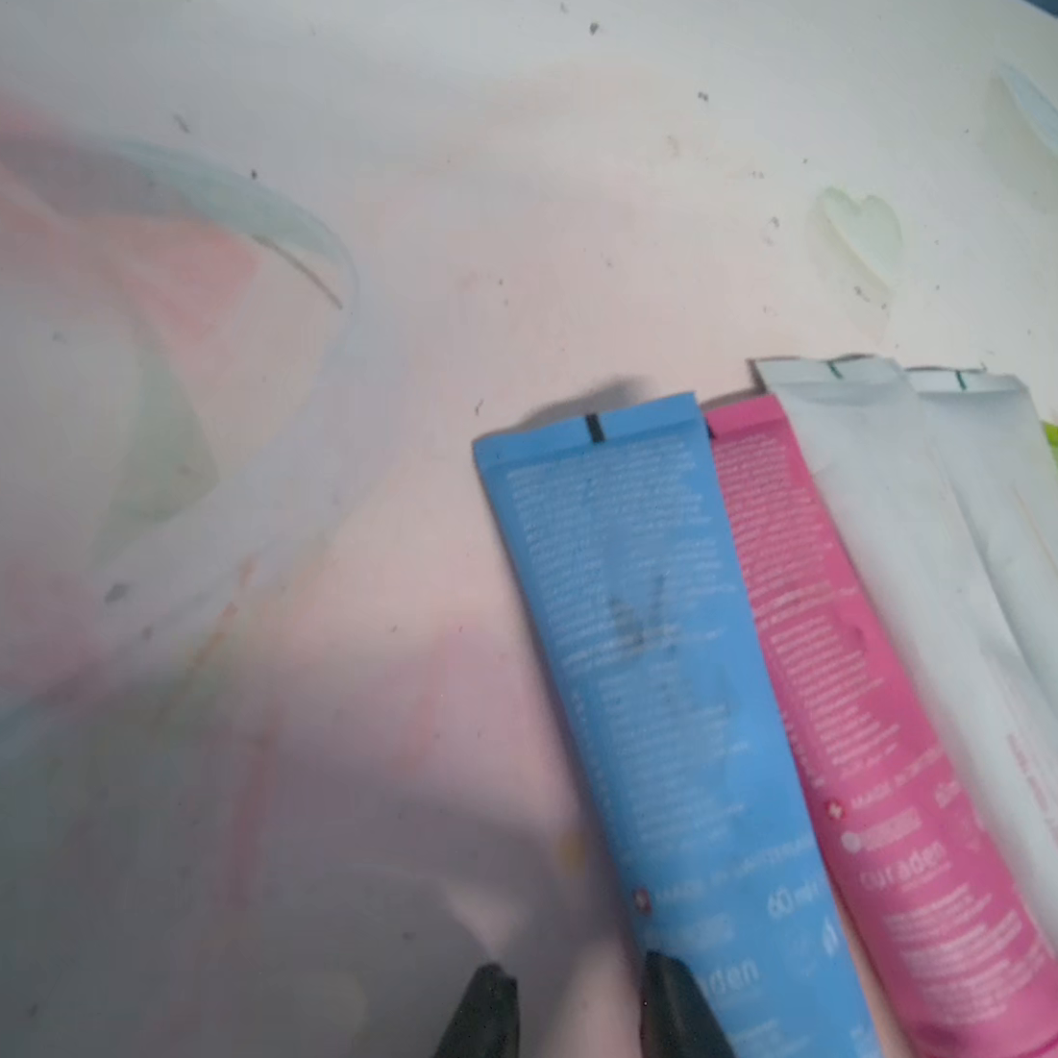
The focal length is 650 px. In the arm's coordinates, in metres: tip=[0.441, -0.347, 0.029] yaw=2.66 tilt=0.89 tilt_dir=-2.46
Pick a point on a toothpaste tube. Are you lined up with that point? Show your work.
Toothpaste tube: at (981, 412)
Going straight down, the gripper lands at: (553, 943)
Offset right in the image ≈ 0.121 m
Offset up in the image ≈ 0.118 m
Image right, in the arm's axes = (cos(yaw), sin(yaw)) = (cos(2.66), sin(2.66)) = (-0.886, 0.463)
Image up, in the arm's axes = (-sin(yaw), cos(yaw)) = (-0.463, -0.886)
Move = offset right * image right + offset up * image up = 0.121 * (-0.886, 0.463) + 0.118 * (-0.463, -0.886) = (-0.162, -0.049) m
New position = tip + move = (0.441, -0.347) + (-0.162, -0.049) = (0.279, -0.396) m
Length of the move = sqrt((-0.162)^2 + (-0.049)^2) = 0.169 m
Lined up (within 0.02 m)? 0.169 >= 0.02, so no
